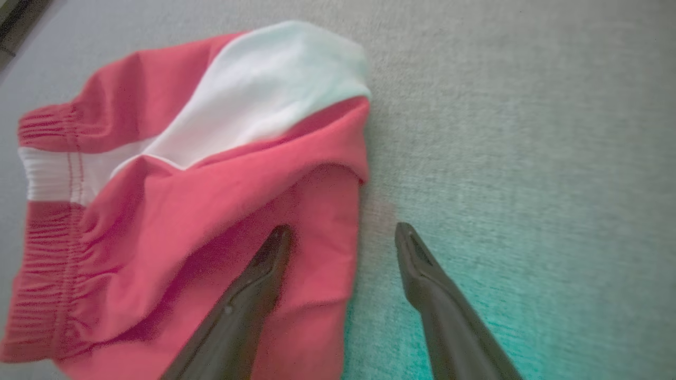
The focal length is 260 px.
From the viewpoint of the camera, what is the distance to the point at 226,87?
3.28 inches

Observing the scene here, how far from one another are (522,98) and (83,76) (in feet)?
1.104

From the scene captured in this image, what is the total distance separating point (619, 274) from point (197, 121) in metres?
0.155

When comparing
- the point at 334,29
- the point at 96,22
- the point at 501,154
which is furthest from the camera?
the point at 96,22

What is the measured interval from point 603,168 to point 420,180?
6.8cm

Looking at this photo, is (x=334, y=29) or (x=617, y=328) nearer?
(x=617, y=328)

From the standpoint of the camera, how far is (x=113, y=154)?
0.349 feet

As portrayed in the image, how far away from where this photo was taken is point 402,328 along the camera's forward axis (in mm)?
100

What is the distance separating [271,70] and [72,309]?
0.119 meters

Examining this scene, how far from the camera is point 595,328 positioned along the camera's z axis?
84 mm

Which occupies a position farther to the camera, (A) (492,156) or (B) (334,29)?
(B) (334,29)

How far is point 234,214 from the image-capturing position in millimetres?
80

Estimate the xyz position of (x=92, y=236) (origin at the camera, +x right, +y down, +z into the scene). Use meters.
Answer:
(-0.099, 0.010, 0.101)

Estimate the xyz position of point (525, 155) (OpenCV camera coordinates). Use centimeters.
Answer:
(7.5, -2.2, 10.3)

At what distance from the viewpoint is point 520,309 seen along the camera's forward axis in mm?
91

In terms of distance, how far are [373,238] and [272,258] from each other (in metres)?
0.044

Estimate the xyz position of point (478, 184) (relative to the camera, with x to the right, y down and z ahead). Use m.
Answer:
(0.056, -0.011, 0.105)

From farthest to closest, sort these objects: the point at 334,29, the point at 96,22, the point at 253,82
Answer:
the point at 96,22
the point at 334,29
the point at 253,82

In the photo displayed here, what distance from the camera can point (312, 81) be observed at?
0.085 metres

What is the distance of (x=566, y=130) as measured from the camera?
0.102 meters

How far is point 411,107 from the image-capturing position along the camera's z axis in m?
0.122
